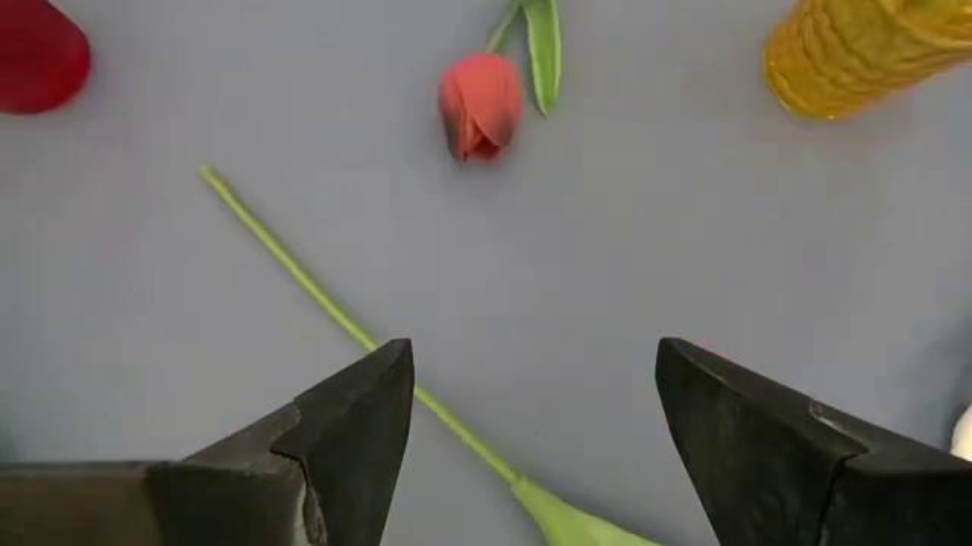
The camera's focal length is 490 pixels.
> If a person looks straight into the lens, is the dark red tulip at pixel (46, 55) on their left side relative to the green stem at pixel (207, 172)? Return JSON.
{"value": "no"}
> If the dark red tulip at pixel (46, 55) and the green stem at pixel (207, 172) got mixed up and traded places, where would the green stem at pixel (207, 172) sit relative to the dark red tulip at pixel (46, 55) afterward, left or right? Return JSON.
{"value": "left"}
